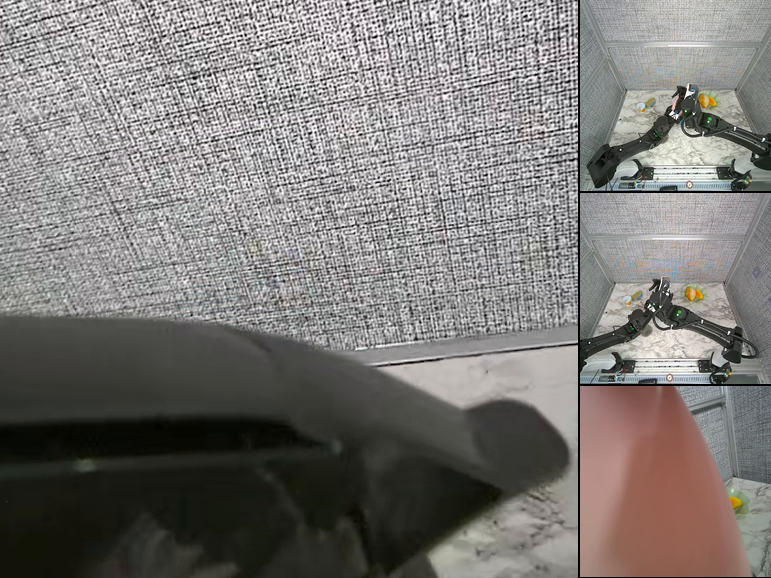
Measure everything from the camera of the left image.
How far from the camera would you say point (x=466, y=162) is?
approximately 56.2cm
Report the depth value at point (x=40, y=111).
approximately 58.5cm
Tell me which of point (x=356, y=298) and point (x=550, y=169) sits nearer to the lens.
point (x=550, y=169)
Let me know the depth of point (x=391, y=233).
approximately 61.5cm
Guess how far point (x=431, y=73) is from the lens.
approximately 51.9cm
